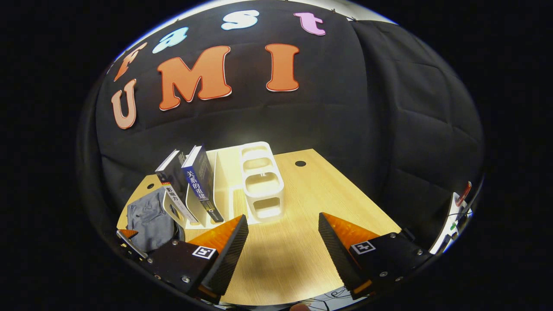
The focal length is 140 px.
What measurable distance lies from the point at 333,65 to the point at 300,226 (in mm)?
836

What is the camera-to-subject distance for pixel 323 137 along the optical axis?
0.778 metres

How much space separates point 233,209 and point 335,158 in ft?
2.455

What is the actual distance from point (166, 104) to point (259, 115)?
463mm

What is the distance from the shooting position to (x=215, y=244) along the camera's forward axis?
0.079 m

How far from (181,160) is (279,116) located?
0.483 meters

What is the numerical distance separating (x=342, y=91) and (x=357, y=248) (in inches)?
32.17

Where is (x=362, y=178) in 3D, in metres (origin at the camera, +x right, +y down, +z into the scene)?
(0.670, 0.172, 0.936)

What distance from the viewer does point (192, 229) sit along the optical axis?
33.4 centimetres

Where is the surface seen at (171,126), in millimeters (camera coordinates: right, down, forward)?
(-511, -176, 507)

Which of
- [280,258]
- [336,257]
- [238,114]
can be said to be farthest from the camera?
[238,114]

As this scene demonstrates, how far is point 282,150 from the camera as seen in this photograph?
0.771 metres

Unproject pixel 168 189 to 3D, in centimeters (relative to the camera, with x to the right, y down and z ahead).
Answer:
(-28.9, 9.3, 27.4)

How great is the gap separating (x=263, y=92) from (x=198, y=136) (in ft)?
1.265

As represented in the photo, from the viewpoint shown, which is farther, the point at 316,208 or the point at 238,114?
the point at 238,114

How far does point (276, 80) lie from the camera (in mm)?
525

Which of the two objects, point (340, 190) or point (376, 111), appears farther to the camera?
point (376, 111)

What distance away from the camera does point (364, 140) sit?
0.819 m

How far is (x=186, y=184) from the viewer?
0.373 meters

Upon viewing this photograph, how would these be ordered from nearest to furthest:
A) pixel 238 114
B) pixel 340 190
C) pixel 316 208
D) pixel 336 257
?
pixel 336 257
pixel 316 208
pixel 340 190
pixel 238 114

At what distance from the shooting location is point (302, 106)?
63.7cm

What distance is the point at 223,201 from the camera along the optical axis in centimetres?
40.9

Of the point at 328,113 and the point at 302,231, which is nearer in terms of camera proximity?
the point at 302,231
